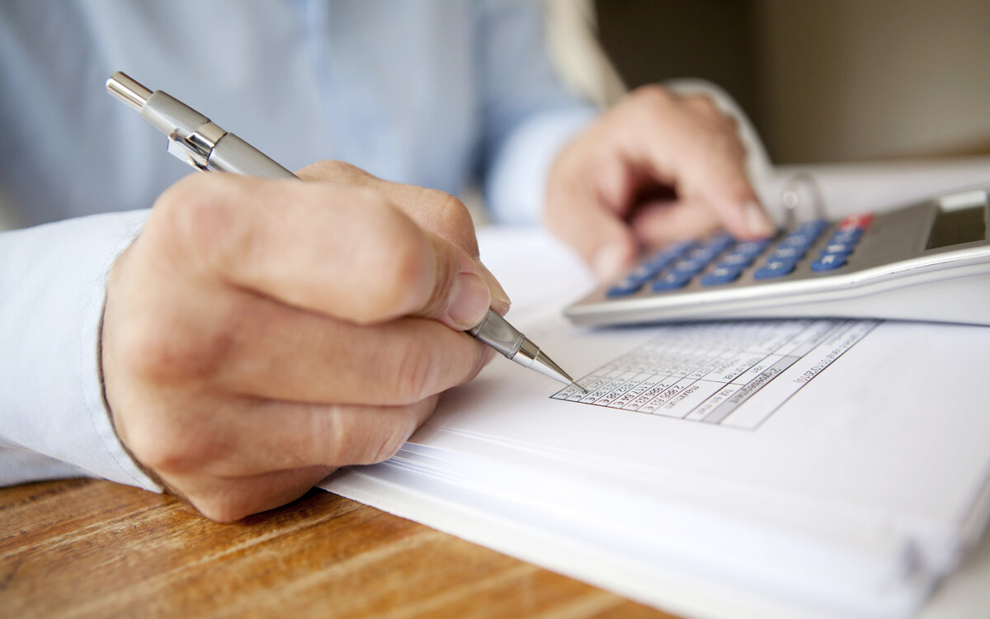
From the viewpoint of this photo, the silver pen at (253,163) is 17.8 centimetres away.
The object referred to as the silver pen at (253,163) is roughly 13.3 centimetres long.
